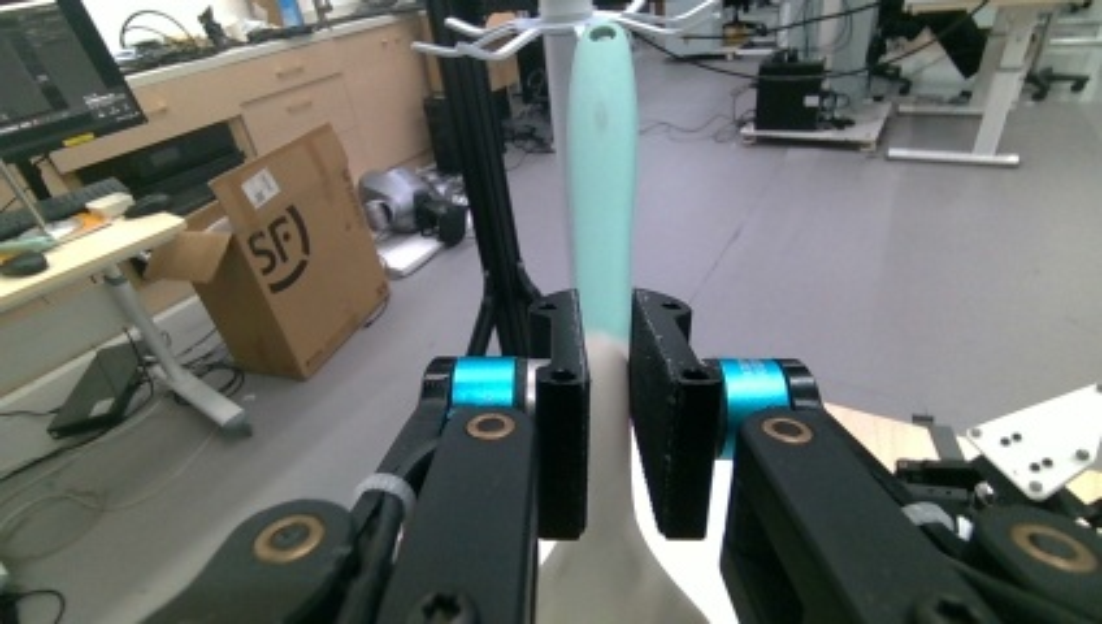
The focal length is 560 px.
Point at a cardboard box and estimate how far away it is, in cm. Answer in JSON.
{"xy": [281, 266], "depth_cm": 165.4}
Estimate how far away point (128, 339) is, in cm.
204.0
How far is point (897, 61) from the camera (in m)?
3.399
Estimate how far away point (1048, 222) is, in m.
2.053
